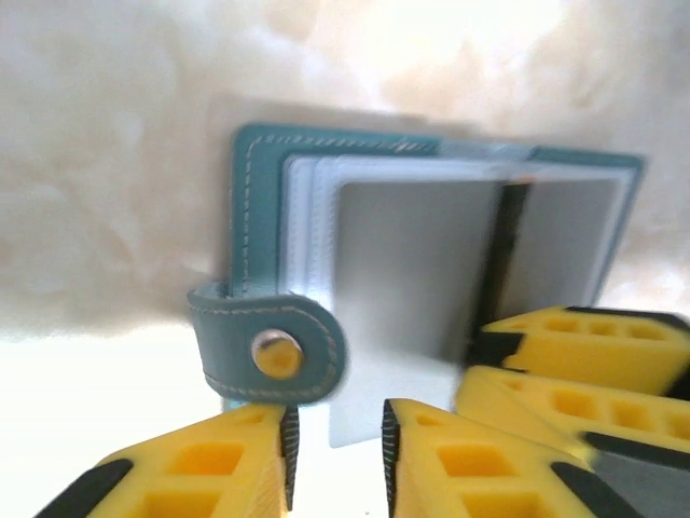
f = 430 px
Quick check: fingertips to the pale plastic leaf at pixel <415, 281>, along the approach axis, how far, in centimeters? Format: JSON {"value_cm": 5.3}
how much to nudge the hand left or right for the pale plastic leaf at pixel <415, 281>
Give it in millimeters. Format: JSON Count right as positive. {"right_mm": 24}
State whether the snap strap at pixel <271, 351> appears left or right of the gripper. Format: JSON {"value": "left"}
